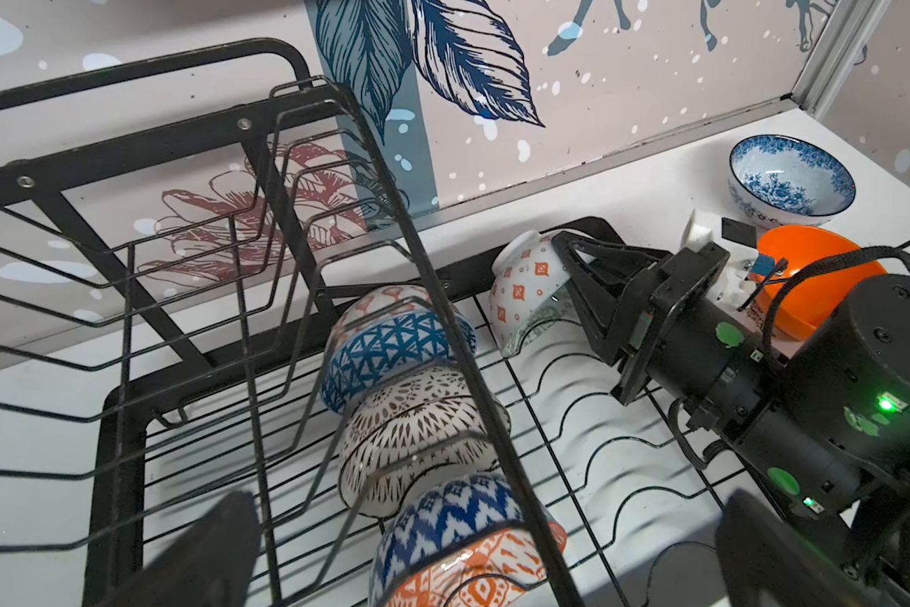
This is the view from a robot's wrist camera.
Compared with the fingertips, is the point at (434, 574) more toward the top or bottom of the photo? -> bottom
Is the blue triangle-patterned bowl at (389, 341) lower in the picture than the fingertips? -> nope
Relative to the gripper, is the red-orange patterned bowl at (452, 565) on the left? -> yep
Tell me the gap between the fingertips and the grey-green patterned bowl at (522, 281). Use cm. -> 24.9 cm
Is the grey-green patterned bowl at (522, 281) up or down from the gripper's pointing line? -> down
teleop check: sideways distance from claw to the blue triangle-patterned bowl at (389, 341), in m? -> 0.061 m to the left
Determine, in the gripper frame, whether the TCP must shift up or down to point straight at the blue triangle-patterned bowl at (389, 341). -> down
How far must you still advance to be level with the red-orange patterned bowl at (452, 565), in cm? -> 7.5 cm
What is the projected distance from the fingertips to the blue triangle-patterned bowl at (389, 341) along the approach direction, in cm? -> 18.6 cm
